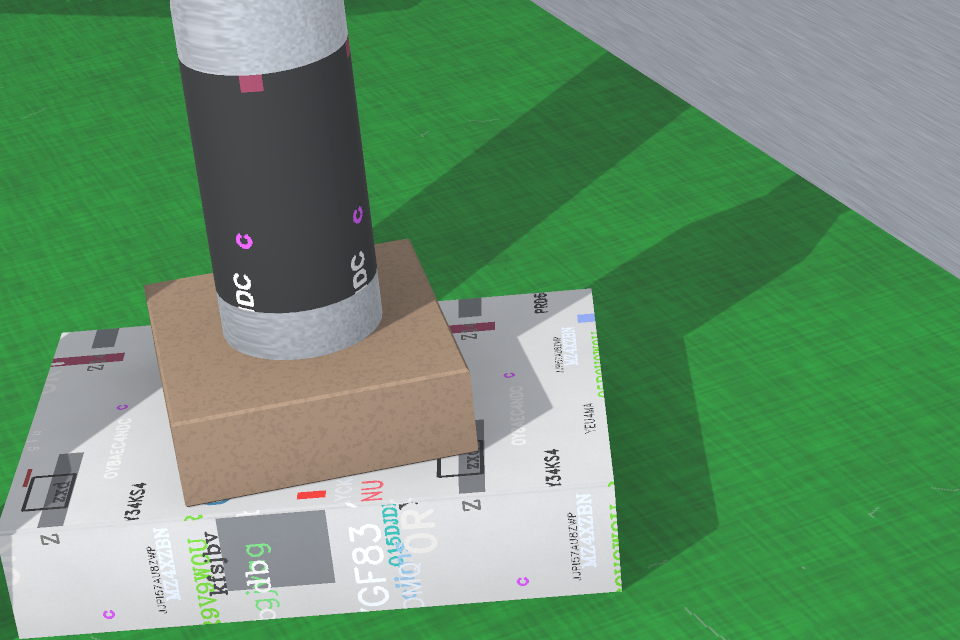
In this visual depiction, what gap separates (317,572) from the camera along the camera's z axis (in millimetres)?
621

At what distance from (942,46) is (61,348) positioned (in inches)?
97.52

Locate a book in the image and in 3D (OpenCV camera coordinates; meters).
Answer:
(321, 540), at (-0.044, 0.061, 0.616)

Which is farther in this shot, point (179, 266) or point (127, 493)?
point (179, 266)

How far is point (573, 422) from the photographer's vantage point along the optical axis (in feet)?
2.095

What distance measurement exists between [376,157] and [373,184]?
0.027 m

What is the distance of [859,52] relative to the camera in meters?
3.042

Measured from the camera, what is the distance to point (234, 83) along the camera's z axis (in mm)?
591

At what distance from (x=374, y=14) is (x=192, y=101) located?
46.5 centimetres

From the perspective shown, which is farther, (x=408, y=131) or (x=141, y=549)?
(x=408, y=131)

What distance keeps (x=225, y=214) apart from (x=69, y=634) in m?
0.127

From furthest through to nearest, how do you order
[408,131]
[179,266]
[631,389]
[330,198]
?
1. [408,131]
2. [179,266]
3. [631,389]
4. [330,198]

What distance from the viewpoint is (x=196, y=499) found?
61.5 cm

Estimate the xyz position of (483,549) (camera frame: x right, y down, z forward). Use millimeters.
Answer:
(1, 63, 618)

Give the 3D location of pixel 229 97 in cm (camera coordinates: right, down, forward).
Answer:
(-6.7, -5.9, 59.4)

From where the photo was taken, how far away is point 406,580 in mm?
622

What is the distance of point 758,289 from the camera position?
0.777 m

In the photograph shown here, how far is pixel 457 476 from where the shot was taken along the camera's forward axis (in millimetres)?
618
